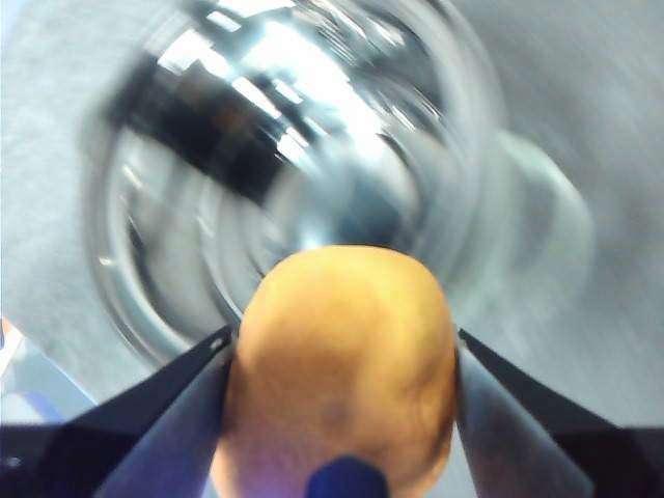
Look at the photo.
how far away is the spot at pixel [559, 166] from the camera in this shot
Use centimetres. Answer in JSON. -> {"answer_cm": 31.7}
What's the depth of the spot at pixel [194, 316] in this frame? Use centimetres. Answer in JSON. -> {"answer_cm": 28.1}
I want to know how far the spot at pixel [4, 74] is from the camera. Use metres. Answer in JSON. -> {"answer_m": 0.605}
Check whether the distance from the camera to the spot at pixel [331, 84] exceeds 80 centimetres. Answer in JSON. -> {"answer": false}
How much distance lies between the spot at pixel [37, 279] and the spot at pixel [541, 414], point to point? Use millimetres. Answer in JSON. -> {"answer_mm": 532}
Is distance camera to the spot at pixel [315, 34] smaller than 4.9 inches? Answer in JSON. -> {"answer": false}
